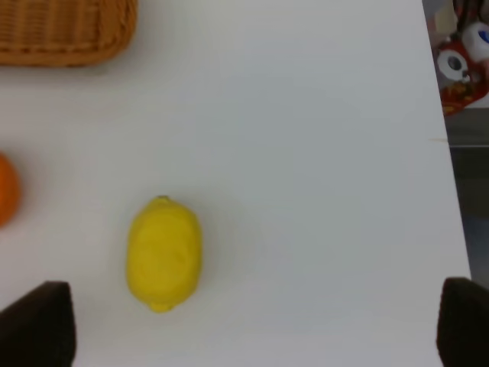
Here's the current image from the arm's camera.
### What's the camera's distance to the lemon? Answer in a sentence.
Its depth is about 33.6 cm.

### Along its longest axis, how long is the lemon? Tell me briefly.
About 8.8 cm.

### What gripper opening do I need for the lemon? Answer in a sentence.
I'd estimate 5.5 cm.

